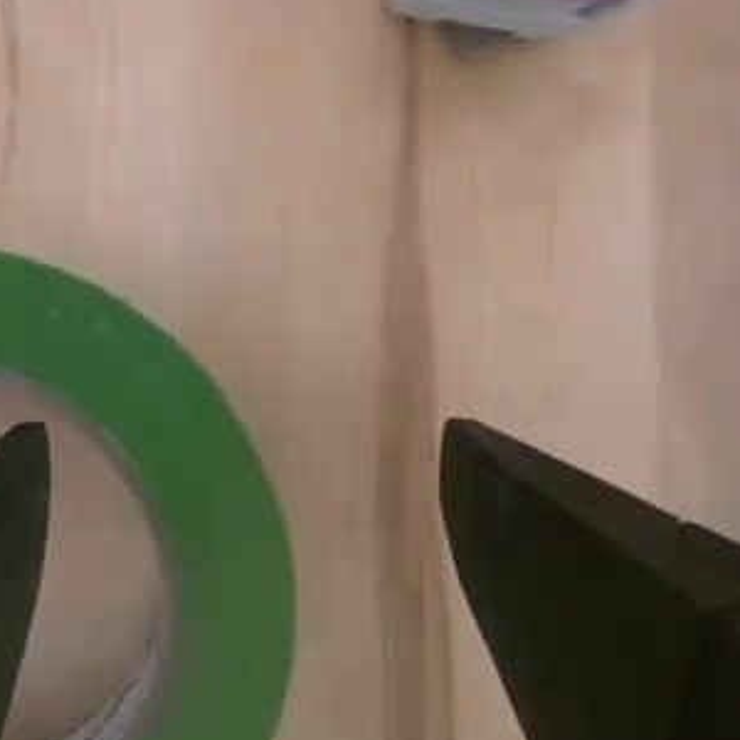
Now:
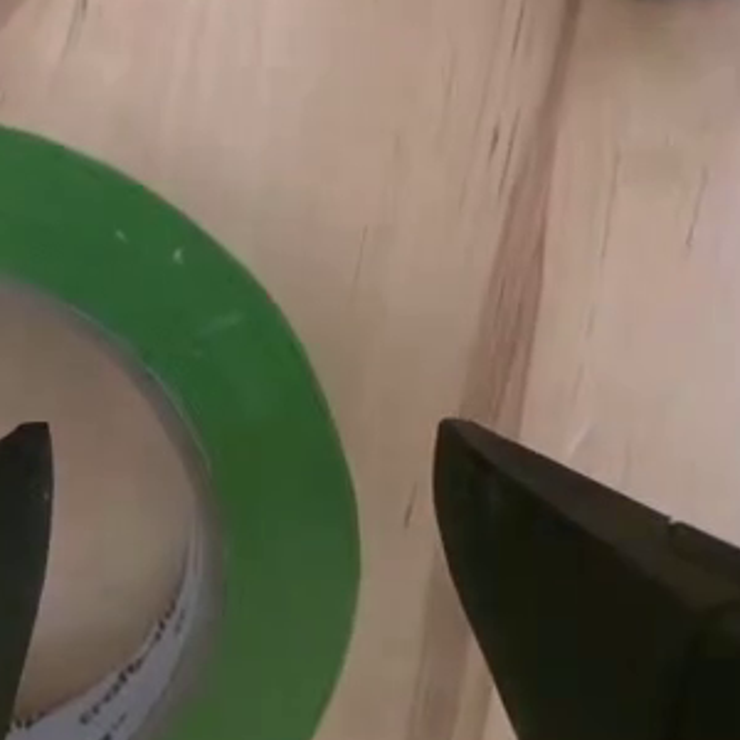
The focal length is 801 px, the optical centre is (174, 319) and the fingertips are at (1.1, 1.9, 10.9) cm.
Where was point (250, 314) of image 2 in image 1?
[170, 364]
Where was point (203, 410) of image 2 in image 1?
[141, 449]
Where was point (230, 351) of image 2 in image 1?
[157, 397]
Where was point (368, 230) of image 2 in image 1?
[272, 280]
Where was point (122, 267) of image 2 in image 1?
[60, 340]
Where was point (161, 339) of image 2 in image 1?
[98, 393]
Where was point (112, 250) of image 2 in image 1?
[50, 327]
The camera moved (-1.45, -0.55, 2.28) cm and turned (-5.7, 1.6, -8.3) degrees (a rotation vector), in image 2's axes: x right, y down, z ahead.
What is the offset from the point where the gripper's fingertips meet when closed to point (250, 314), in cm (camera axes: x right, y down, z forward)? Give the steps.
In image 1: (170, 364)
Lens distortion: small
Corrected for the turn = (170, 364) rotated by (5.7, -1.6, 8.3) degrees = (147, 282)
Parallax in x = 147 - 250 = -103 px
Pixels from centre = 147 - 174 = -27 px
Depth = (focal length · move right - pixels from centre · move ahead) / parallax = (801 · (-1.45) - (-27) · 2.28) / (-103) = (-1161.45 - (-61.56)) / (-103) = -1099.89 / (-103) = 10.7 cm
Right of the camera = (x - centre x) · depth / focal length = (250 - 174) · 10.7 / 801 = 1.0 cm
Down from the camera = (y - centre y) · depth / focal length = (314 - 319) · 10.7 / 801 = -0.1 cm
From the fingertips = (right, down, depth) - fingertips = (1.0, -0.1, 10.7) - (1.1, 1.9, 10.9) = (-0.1, -2.0, -0.2) cm
Between the fingers? no
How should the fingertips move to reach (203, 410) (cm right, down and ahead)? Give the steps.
In image 1: (141, 449)
Lens distortion: small
Corrected for the turn = (141, 449) rotated by (5.7, -1.6, 8.3) degrees = (107, 361)
Parallax in x = 107 - 203 = -96 px
Pixels from centre = 107 - 174 = -67 px
Depth = (focal length · move right - pixels from centre · move ahead) / parallax = (801 · (-1.45) - (-67) · 2.28) / (-96) = (-1161.45 - (-152.76)) / (-96) = -1008.69 / (-96) = 10.5 cm
Right of the camera = (x - centre x) · depth / focal length = (203 - 174) · 10.5 / 801 = 0.4 cm
Down from the camera = (y - centre y) · depth / focal length = (410 - 319) · 10.5 / 801 = 1.2 cm
From the fingertips = (right, down, depth) - fingertips = (0.4, 1.2, 10.5) - (1.1, 1.9, 10.9) = (-0.7, -0.7, -0.4) cm
Between the fingers? yes
